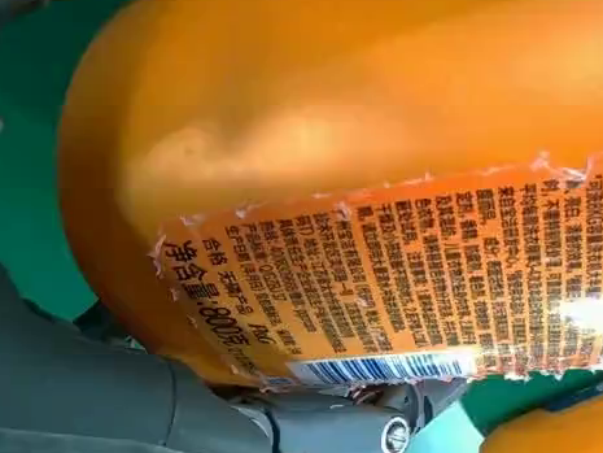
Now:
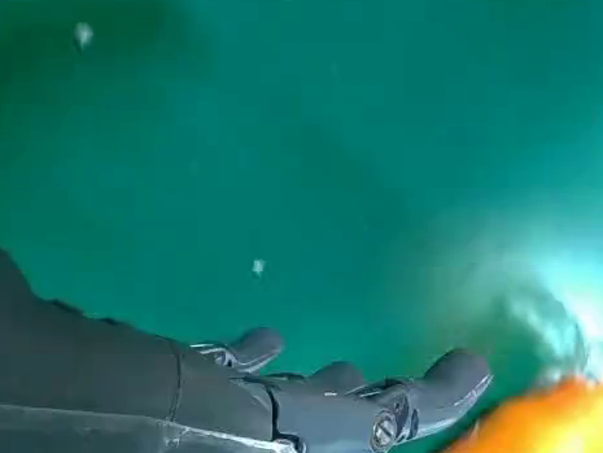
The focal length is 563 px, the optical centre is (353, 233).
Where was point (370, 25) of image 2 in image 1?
out of view
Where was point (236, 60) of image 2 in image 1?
out of view
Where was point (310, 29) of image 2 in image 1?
out of view
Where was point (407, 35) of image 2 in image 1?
out of view
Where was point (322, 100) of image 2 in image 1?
out of view
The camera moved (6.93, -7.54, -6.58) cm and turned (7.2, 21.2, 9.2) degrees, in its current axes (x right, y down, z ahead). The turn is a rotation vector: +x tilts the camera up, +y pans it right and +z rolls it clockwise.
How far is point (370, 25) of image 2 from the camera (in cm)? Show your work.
In image 1: out of view, so can't triangulate
Depth: about 18.3 cm
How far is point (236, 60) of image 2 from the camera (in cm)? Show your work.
In image 1: out of view, so can't triangulate
Depth: about 16.8 cm
